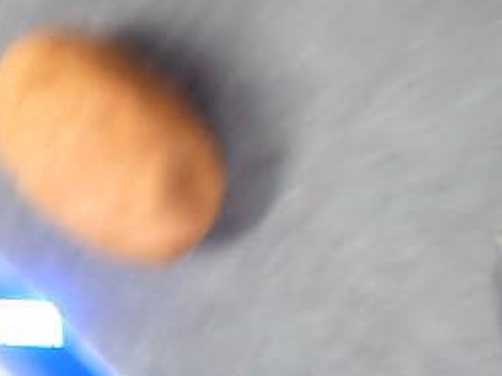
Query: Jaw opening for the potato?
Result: around 2.4 inches
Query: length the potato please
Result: around 3.7 inches
